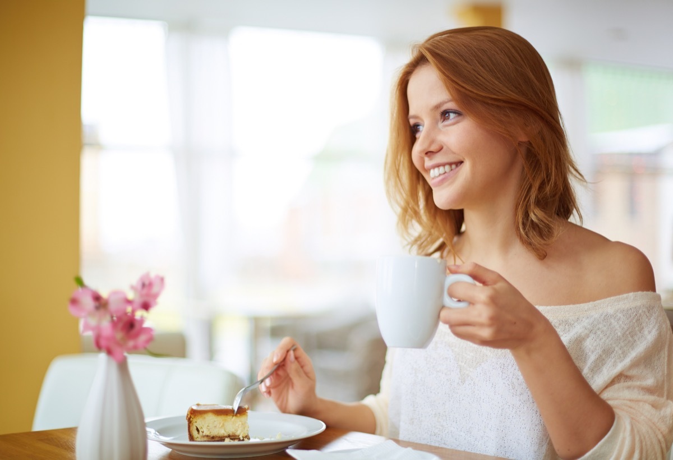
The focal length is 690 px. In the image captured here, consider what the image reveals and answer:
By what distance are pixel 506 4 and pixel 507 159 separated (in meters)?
4.58

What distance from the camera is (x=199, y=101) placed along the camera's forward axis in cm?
602

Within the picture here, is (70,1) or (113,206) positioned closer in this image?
(70,1)

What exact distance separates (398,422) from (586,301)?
0.46m

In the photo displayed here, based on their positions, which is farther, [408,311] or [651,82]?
[651,82]

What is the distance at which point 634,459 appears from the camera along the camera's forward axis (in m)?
1.03

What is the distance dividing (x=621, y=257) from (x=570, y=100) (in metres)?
6.62

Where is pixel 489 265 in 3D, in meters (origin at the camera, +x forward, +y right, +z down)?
(1.45, 0.32, 0.08)

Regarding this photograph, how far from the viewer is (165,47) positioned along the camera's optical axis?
237 inches

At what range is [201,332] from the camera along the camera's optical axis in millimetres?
5852

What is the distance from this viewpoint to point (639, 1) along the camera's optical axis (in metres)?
5.51

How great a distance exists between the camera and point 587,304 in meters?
1.28

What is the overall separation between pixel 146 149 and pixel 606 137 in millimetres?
5193

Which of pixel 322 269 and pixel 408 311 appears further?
pixel 322 269

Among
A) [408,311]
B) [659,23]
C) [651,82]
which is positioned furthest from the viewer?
[651,82]

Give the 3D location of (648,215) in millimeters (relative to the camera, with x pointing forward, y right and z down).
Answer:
(8477, 3839, -176)

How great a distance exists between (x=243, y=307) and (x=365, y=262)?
51.6 inches

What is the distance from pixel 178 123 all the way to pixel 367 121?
6.31ft

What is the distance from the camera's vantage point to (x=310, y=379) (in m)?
1.27

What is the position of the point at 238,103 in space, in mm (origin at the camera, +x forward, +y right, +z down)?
(6387, -912, -1172)

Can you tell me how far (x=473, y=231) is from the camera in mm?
1486

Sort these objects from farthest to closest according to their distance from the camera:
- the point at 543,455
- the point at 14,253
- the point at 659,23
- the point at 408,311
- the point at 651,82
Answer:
the point at 651,82 > the point at 659,23 > the point at 14,253 > the point at 543,455 > the point at 408,311

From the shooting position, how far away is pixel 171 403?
1.54 meters
